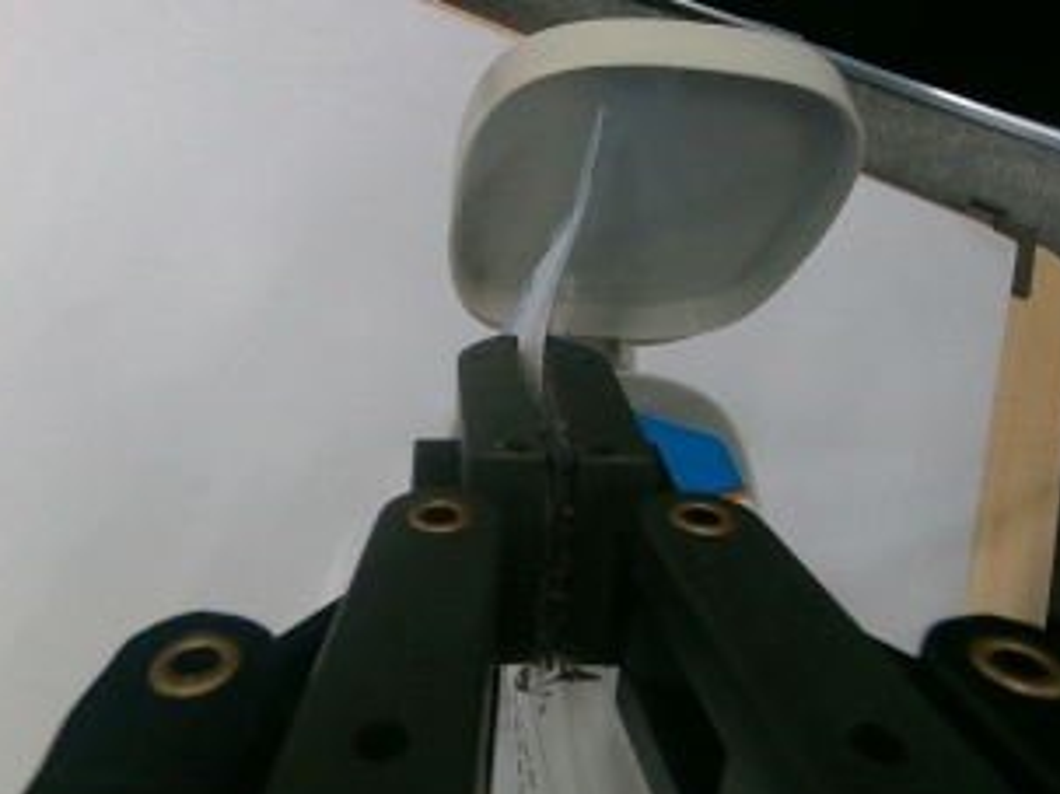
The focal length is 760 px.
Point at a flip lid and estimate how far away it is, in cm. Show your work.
Position in the image: (729, 131)
Opposite edges: (460, 163), (843, 198)
Span in the image = √((843 − 460)² + (198 − 163)²) = 385 px
Actual span ≈ 7.3 cm
Distance = focal length × actual span ÷ span in the image = 760 × 7.3 ÷ 385 = 14.4 cm
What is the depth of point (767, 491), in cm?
29.1
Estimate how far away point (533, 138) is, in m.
0.134
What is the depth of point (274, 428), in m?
0.280
